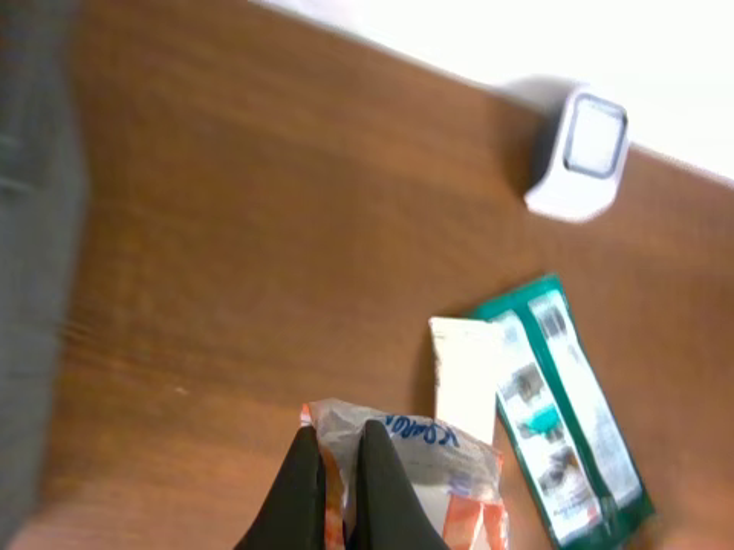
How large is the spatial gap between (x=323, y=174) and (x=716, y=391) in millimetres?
604

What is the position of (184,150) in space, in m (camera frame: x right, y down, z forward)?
(-0.200, -0.136, 0.533)

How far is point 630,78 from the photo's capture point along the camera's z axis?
1.782 ft

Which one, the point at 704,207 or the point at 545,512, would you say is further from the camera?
the point at 704,207

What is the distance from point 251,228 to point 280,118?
0.143 metres

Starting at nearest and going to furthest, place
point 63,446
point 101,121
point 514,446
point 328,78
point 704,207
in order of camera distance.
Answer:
point 63,446 < point 101,121 < point 514,446 < point 328,78 < point 704,207

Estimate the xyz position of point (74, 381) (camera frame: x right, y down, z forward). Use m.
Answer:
(-0.269, 0.098, 0.442)

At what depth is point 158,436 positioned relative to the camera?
45.3 centimetres

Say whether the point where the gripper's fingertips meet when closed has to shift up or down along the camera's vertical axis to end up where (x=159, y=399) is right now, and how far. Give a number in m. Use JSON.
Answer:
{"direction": "down", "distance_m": 0.084}

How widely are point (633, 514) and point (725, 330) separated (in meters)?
0.317

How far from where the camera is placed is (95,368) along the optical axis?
45.0cm

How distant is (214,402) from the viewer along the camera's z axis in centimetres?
47.7

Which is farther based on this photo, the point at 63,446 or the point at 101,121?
the point at 101,121

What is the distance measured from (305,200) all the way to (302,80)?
0.519ft

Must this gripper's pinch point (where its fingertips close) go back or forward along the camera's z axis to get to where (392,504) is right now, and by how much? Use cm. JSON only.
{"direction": "back", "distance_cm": 2.8}

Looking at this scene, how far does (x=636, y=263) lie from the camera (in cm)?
70.1

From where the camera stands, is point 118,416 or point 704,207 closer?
point 118,416

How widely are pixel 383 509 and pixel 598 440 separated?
24.13 inches

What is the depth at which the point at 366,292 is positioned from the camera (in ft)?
1.834

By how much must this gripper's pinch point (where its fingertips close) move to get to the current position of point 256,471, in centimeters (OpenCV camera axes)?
(-10.2, 15.5, 37.8)

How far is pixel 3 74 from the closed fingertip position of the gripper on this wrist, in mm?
402

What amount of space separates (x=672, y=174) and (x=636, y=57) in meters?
0.299

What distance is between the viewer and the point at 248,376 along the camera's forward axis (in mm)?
494

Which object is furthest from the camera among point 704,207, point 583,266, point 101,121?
point 704,207

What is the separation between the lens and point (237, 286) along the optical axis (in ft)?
1.686

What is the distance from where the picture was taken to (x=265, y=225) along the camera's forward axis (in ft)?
1.774

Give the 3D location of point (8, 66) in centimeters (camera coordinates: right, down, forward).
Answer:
(-25.7, -14.9, 34.2)
